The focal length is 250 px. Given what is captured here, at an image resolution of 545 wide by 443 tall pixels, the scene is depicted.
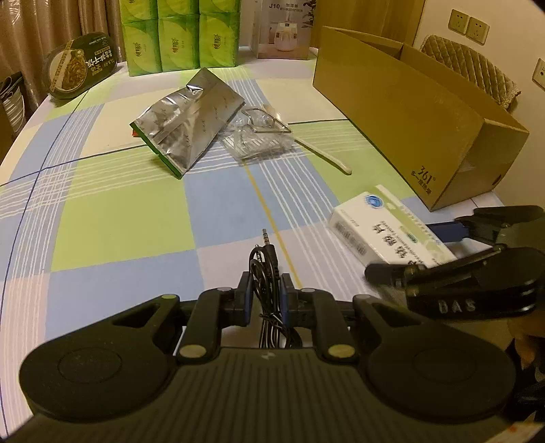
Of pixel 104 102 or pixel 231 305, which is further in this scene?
pixel 104 102

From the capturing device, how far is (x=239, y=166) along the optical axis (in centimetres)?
27.6

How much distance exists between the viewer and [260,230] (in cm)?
22.1

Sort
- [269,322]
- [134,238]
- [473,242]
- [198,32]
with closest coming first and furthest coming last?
[269,322] → [134,238] → [473,242] → [198,32]

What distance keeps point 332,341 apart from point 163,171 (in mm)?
252

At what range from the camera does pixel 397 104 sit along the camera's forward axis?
26.1cm

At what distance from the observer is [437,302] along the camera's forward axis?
0.340ft

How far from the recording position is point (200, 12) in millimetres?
368

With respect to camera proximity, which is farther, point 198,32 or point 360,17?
point 360,17

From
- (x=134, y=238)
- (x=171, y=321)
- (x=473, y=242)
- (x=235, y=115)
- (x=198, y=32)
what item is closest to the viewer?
(x=171, y=321)

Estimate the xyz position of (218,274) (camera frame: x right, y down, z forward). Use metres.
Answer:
(-0.039, 0.044, 0.191)

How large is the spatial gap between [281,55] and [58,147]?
0.528 m

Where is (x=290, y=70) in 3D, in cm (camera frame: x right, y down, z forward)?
(4.9, -32.4, 49.4)

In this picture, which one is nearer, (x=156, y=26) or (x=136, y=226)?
(x=136, y=226)

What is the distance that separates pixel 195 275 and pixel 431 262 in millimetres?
194

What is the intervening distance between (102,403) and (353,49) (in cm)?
42.0

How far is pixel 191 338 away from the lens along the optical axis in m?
0.066

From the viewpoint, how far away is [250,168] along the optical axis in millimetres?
274

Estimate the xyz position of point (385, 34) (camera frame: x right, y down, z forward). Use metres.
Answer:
(0.433, -0.676, 0.690)

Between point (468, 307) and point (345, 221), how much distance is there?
0.416 ft

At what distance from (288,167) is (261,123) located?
0.261ft

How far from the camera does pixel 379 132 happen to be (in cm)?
30.9

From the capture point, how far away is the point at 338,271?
0.201 metres
